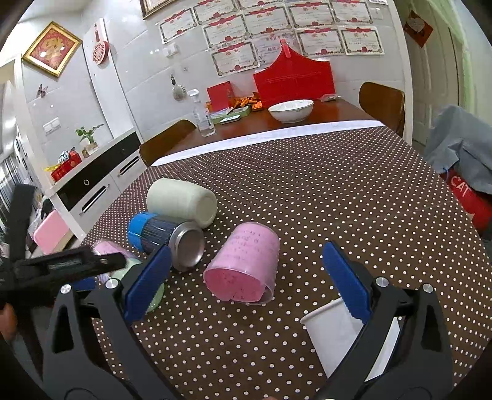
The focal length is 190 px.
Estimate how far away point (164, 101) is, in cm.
121.4
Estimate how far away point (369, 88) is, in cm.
69.7
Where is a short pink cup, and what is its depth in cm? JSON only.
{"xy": [243, 265], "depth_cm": 14.8}
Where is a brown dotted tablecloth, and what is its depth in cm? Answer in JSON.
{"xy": [338, 191], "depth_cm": 27.0}
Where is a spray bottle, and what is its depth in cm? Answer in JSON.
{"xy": [203, 117], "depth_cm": 75.4}
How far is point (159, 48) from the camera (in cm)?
96.1
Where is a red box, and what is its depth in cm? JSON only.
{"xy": [292, 77], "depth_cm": 81.5}
